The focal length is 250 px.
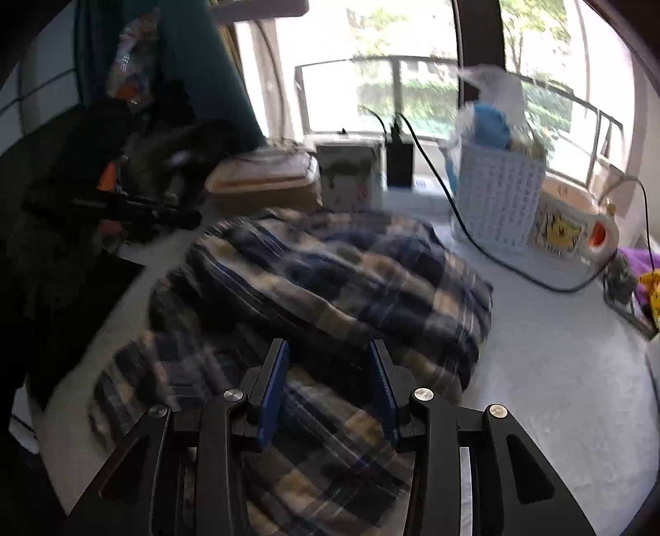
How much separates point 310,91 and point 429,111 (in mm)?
927

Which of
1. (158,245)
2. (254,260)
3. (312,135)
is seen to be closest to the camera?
(254,260)

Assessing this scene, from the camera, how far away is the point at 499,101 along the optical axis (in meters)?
0.200

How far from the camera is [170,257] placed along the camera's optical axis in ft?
0.948

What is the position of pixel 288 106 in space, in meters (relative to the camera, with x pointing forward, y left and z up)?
(1.630, 0.301, 1.375)

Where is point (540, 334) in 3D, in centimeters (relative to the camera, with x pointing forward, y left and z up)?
(15.3, -17.9, -4.4)

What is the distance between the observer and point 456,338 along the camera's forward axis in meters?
0.117

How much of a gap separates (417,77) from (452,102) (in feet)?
1.018

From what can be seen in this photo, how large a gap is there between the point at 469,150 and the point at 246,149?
0.352m

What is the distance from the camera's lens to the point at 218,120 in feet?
1.152

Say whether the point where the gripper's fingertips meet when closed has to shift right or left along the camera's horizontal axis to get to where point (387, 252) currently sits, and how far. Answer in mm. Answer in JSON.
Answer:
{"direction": "right", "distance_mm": 33}

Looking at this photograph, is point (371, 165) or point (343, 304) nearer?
point (343, 304)

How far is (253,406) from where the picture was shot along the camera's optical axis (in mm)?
68

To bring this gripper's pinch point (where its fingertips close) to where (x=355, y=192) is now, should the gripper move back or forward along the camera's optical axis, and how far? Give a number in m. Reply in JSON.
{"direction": "forward", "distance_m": 0.128}

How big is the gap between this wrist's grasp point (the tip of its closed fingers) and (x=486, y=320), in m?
0.111

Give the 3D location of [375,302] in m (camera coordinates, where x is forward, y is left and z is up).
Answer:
(0.124, -0.024, -0.011)

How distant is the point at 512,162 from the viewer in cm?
17.3

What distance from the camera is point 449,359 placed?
11.5 cm

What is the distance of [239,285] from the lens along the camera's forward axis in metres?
0.135

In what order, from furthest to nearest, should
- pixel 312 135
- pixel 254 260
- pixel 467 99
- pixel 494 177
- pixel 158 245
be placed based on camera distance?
pixel 312 135 > pixel 158 245 > pixel 467 99 > pixel 494 177 > pixel 254 260

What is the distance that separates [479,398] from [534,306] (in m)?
0.112

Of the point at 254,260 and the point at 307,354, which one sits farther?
the point at 254,260

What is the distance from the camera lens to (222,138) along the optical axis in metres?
0.355

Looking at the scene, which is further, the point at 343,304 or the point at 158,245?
the point at 158,245

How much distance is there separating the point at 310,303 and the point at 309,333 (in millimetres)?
15

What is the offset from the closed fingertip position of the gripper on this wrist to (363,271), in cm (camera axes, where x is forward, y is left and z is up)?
(0.3, -1.8, 4.2)

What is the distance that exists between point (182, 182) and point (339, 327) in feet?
1.216
